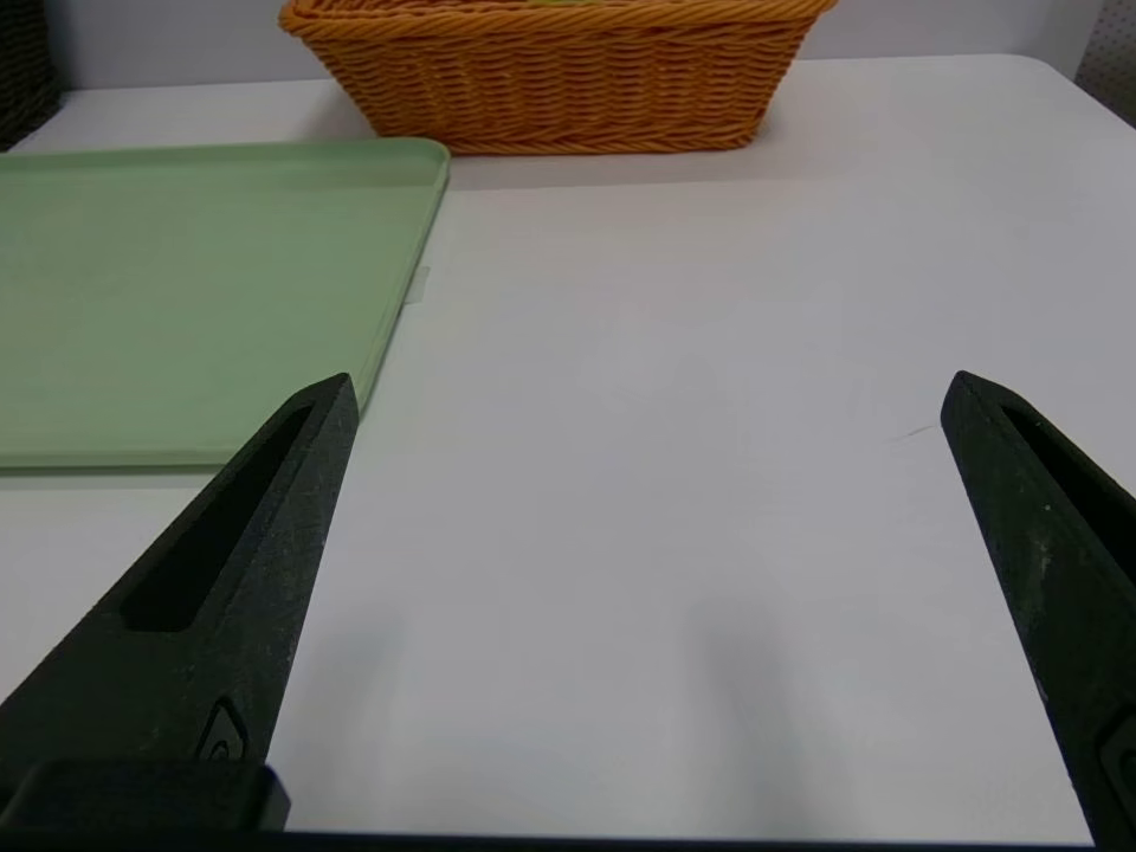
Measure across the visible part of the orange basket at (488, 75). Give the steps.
Actual span ≈ 24.2 cm
Opposite edges: (335, 77), (781, 77)
Apparent span = 781 - 335 = 446 px
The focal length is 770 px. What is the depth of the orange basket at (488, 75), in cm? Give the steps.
Distance = focal length × actual span / apparent span = 770 × 24.2 / 446 = 41.8 cm
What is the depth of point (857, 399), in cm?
28.0
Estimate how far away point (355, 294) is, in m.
0.348
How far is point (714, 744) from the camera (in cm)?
18.8
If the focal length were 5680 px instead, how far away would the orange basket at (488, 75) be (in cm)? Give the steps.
Distance = focal length × actual span / apparent span = 5680 × 24.2 / 446 = 308.2 cm
